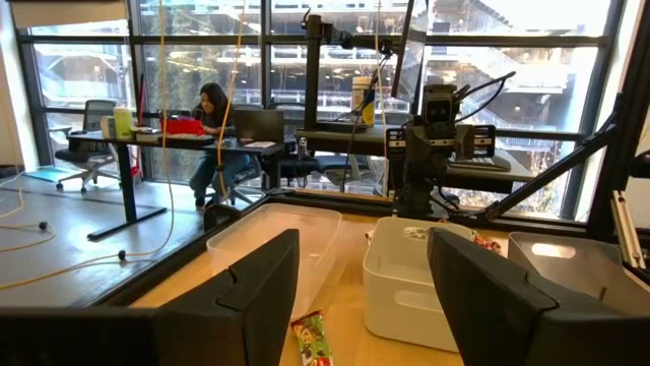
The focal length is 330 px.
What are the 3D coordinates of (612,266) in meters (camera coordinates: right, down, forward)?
(0.386, 0.109, 0.440)

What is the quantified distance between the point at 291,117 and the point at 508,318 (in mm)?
2824

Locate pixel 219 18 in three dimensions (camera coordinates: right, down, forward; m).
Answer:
(-0.993, -1.538, 3.001)

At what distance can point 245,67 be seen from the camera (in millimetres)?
3067

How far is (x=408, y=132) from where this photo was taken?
597mm

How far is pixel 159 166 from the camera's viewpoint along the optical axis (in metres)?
3.50

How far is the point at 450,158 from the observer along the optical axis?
0.63 m

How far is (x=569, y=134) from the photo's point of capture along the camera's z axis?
2583 millimetres

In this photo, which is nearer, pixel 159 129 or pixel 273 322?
pixel 273 322

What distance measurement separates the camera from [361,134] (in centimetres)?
114.7

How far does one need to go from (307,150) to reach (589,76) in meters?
2.54

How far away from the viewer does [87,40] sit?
3411 mm

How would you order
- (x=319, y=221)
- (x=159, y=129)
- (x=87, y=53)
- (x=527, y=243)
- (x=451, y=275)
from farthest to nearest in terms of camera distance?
(x=87, y=53) → (x=159, y=129) → (x=319, y=221) → (x=527, y=243) → (x=451, y=275)

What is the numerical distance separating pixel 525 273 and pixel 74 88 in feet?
15.31

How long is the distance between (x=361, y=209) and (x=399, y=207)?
0.09m

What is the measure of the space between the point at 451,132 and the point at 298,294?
0.39 metres

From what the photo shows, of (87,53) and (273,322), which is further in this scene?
(87,53)

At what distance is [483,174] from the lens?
994 mm

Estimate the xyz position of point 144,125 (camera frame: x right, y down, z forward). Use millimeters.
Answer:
(-1348, -446, 2403)

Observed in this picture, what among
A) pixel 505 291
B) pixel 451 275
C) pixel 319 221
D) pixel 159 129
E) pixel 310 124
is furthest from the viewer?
pixel 159 129

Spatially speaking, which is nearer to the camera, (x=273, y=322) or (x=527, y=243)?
(x=273, y=322)

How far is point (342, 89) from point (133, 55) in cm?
223.4

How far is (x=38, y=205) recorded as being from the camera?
318.7 centimetres
